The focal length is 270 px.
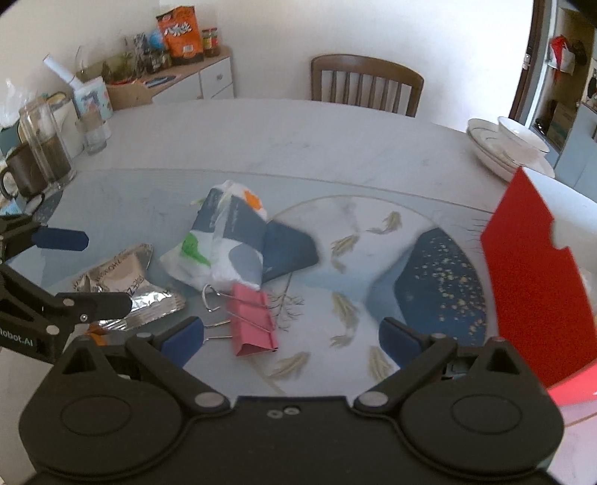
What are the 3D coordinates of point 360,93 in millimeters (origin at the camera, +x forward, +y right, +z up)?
(1006, 287, 680)

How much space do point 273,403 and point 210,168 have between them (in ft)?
1.196

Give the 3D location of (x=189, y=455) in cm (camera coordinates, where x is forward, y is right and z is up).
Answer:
(3.7, -1.8, -3.6)

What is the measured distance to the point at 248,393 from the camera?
182 millimetres

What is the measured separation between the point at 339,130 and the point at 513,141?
0.312m

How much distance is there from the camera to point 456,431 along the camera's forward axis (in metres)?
0.039

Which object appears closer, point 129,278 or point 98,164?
point 129,278

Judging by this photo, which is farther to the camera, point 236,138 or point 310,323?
point 236,138

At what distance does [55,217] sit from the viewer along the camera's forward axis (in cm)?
31.5

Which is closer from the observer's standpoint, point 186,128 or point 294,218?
point 294,218

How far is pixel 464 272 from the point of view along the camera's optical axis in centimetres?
25.1

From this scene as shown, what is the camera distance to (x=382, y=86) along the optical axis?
947mm

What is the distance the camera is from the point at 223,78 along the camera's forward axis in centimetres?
97.4

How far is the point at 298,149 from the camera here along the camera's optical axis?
39.7 centimetres

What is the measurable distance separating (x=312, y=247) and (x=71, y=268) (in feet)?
0.928

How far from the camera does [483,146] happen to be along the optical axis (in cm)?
35.5

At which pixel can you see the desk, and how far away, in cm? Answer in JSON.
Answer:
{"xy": [261, 137], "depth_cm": 42.4}

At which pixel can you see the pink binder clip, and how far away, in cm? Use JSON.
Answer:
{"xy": [252, 320], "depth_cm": 20.0}

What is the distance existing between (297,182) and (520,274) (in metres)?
0.274
